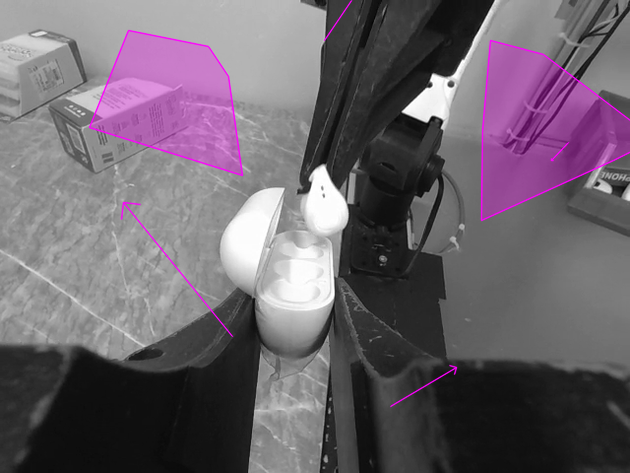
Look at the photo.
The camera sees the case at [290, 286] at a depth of 11.6cm.
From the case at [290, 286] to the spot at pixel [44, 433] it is 8.7cm.
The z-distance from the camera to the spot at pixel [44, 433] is 3.0cm.
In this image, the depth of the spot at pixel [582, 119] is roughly 66.8cm.
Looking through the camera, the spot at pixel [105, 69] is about 71.1cm away.
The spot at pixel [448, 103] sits 38.8cm from the camera.
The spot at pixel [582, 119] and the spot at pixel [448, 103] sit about 44.3cm from each other.
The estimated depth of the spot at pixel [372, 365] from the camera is 7.0cm.
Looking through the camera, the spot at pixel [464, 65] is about 37.8cm away.
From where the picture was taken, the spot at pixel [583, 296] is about 46.8cm away.
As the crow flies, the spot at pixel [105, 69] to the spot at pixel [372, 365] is 82.8cm.
